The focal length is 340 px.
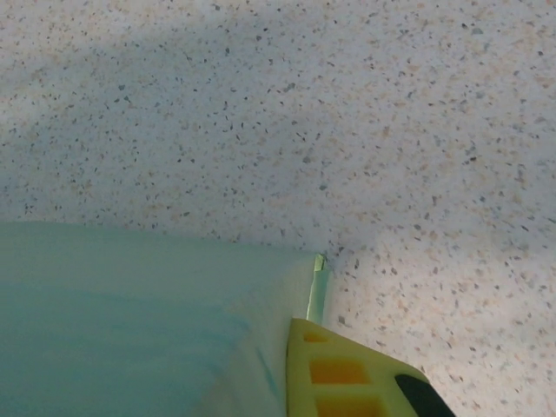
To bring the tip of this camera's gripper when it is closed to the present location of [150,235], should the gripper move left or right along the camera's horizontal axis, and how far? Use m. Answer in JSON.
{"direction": "left", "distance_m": 0.074}

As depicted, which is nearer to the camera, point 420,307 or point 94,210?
point 420,307

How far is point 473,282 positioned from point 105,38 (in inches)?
10.35

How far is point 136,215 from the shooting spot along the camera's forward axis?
0.652 feet

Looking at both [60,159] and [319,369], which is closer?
[319,369]

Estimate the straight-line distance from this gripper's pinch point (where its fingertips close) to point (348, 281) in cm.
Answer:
8.3

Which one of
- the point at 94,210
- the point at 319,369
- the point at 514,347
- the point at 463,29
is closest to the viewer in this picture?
the point at 319,369

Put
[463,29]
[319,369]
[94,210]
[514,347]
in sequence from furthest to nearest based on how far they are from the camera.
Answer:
1. [94,210]
2. [463,29]
3. [514,347]
4. [319,369]

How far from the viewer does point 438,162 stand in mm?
170

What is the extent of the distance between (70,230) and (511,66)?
0.833 ft

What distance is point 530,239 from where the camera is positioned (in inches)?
6.14

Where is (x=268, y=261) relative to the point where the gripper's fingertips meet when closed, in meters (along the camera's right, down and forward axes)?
(-0.006, -0.011, 0.067)

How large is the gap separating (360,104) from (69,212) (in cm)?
18.5

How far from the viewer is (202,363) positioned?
67 millimetres

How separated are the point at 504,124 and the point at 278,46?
12.8 centimetres

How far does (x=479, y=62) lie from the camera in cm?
17.3

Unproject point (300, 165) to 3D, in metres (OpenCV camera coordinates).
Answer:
(0.011, -0.025, 0.184)

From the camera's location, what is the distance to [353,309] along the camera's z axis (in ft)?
0.547

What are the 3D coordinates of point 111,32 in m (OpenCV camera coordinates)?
(-0.111, -0.119, 0.224)

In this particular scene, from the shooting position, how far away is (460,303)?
0.158 meters

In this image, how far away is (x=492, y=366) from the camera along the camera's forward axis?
15.1cm

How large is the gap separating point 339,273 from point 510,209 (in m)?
0.086

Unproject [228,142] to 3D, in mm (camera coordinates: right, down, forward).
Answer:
(-29, -40, 194)

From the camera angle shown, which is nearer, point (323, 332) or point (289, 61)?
point (323, 332)

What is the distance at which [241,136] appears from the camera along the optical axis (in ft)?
0.633

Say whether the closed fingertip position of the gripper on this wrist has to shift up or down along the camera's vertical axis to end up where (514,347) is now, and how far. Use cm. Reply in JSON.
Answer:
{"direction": "down", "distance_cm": 2.6}

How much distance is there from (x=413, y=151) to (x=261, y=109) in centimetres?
8.6
